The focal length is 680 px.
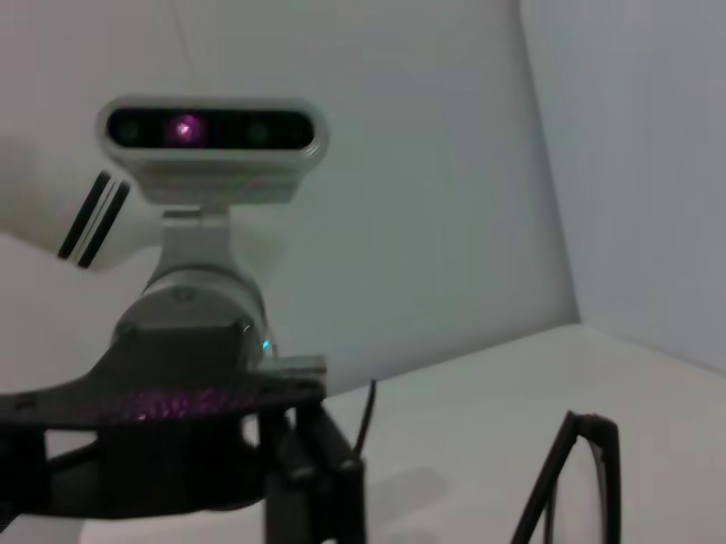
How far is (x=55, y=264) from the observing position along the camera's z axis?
0.73 metres

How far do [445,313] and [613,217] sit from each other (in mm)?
223

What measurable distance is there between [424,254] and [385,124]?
0.16 meters

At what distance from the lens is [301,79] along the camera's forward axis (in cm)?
74.5

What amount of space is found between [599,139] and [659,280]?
16.1 cm

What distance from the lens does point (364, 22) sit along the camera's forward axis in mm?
750

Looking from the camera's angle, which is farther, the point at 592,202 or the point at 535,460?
the point at 592,202

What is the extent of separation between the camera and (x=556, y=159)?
828 millimetres

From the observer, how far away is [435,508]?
20.08 inches

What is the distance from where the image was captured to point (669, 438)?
0.54 meters

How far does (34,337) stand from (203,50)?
0.35m

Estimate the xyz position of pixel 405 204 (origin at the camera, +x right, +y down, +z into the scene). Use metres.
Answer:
(0.041, -0.081, 0.802)

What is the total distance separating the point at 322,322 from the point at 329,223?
116 millimetres

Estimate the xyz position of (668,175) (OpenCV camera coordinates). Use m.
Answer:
(0.280, -0.093, 0.652)

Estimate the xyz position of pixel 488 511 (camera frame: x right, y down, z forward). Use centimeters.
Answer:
(8.3, 16.8, 48.7)

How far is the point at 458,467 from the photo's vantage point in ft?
1.85

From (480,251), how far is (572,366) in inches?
7.22

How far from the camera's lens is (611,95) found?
27.47 inches

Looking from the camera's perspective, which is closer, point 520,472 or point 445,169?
point 520,472

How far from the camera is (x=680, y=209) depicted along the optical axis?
25.59 inches
